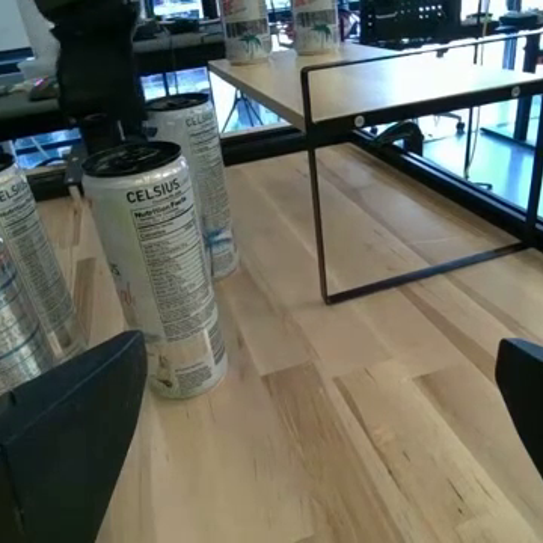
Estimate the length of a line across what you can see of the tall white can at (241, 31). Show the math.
Real size ≈ 5.3 cm
Opposite edges: (225, 31), (269, 31)
Size in the image = 269 - 225 = 44 px
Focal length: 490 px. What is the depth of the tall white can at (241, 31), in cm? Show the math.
Depth = focal length × real size / size in the image = 490 × 5.3 / 44 = 59.0 cm
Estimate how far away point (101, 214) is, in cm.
25.5
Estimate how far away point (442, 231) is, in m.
0.486
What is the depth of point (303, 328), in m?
0.375
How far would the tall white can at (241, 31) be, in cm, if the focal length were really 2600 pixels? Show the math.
Depth = focal length × real size / size in the image = 2600 × 5.3 / 44 = 313.2 cm
